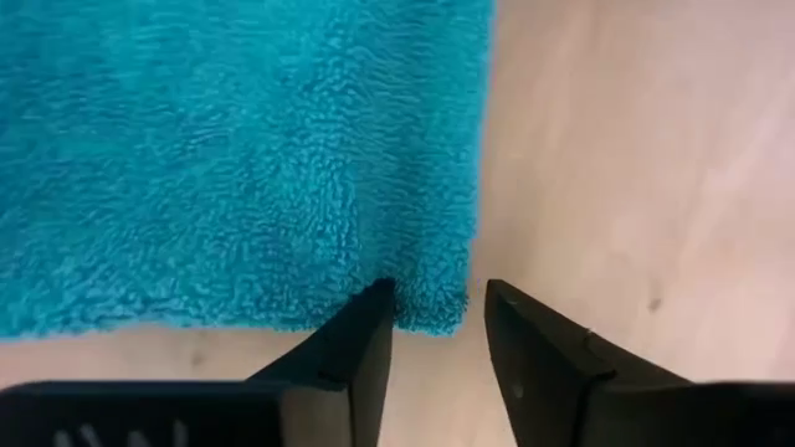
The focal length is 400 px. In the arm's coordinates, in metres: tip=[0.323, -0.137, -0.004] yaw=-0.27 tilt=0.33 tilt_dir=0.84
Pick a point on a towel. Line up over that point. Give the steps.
Towel: at (241, 134)
Spot straight below the gripper: (435, 294)
Offset right in the picture ~ -0.052 m
Offset up in the picture ~ 0.045 m
Picture right, in the arm's axes = (cos(yaw), sin(yaw)) = (cos(-0.27), sin(-0.27)) = (0.964, -0.267)
Picture up, in the arm's axes = (-sin(yaw), cos(yaw)) = (0.267, 0.964)
Move = offset right * picture right + offset up * picture up = -0.052 * (0.964, -0.267) + 0.045 * (0.267, 0.964) = (-0.038, 0.057) m
Goal = tip + move = (0.323, -0.137) + (-0.038, 0.057) = (0.285, -0.080) m
Length of the move = sqrt((-0.038)**2 + 0.057**2) = 0.069 m
Lined up before the move (within 0.02 m)? 0.069 >= 0.02, so no
